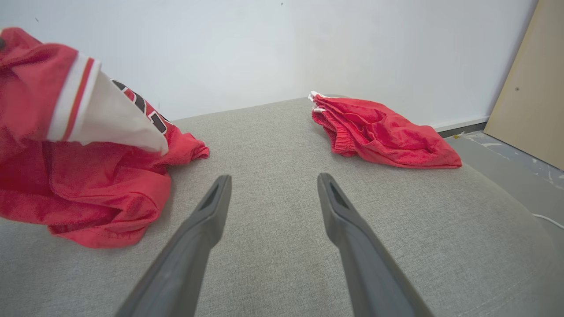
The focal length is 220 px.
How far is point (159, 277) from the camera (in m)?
0.061
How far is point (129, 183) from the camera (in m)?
0.206
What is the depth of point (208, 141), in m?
0.350
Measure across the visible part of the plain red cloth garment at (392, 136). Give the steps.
True size ≈ 18.8 cm
Edges: (313, 119), (453, 149)
Size in the image = sqrt((453 - 313)^2 + (149 - 119)^2) = 143 px
